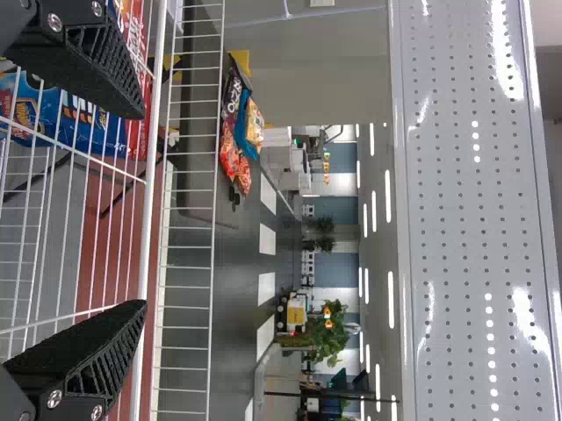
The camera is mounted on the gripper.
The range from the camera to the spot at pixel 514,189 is 41.0 centimeters.
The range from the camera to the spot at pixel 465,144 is 42.2 centimeters.
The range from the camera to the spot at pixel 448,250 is 41.8 centimeters.
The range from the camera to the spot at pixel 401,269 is 41.6 centimeters.
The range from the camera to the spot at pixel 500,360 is 38.4 centimeters.
